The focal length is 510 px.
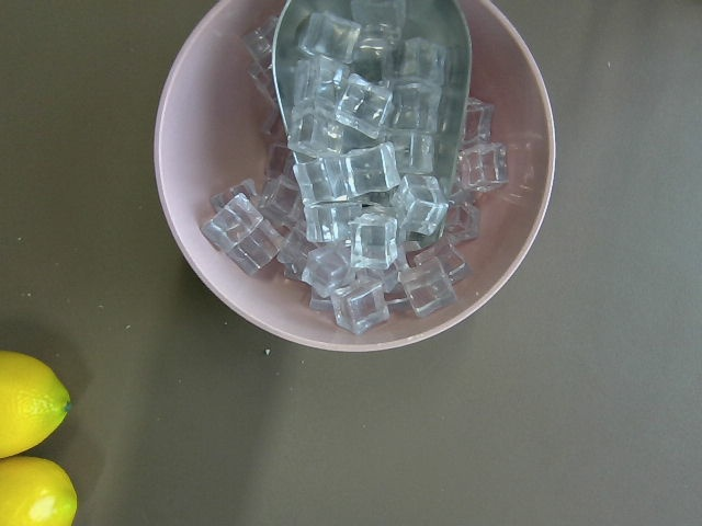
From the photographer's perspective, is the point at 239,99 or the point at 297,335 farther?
the point at 239,99

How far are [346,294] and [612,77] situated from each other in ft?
0.793

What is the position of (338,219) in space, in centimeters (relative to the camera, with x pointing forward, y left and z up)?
(26.9, 0.7, 2.2)

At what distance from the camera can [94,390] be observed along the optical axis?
0.357 metres

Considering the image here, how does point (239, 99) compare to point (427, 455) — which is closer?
point (239, 99)

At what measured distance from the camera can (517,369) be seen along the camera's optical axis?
35.2cm

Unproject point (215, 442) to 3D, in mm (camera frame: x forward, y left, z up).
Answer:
(357, 96, -127)

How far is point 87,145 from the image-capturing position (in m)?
0.353

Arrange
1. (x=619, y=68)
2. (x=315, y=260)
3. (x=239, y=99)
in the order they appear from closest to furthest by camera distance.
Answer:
(x=315, y=260) → (x=239, y=99) → (x=619, y=68)

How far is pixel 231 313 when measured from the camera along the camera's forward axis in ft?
1.165

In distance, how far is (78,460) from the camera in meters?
0.359

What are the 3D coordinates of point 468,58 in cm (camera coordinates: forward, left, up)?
(24.0, -5.5, 9.6)

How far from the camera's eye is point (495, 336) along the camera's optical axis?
1.154 ft

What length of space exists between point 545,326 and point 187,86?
27.3 cm

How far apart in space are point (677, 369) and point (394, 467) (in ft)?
0.682

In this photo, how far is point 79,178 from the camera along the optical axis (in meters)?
0.354

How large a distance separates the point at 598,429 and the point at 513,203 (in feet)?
0.600

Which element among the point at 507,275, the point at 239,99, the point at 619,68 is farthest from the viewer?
the point at 619,68

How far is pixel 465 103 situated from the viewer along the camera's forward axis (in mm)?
247

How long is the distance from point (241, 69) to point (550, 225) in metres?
0.225

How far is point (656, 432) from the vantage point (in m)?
0.352

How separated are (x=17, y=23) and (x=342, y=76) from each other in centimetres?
25.5

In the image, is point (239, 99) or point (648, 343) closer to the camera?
point (239, 99)
